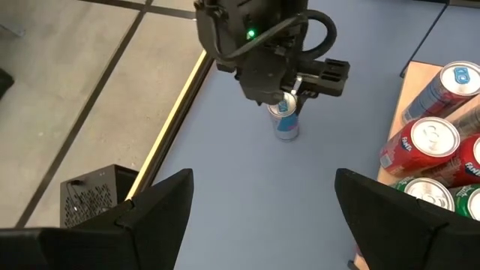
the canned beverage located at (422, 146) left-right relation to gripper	Right.
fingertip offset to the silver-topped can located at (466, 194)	Right: 25.8 cm, then down: 10.7 cm, then forward: 15.2 cm.
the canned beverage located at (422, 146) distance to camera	31.3 cm.
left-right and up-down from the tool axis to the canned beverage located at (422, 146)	Right: 22.4 cm, then down: 6.2 cm.
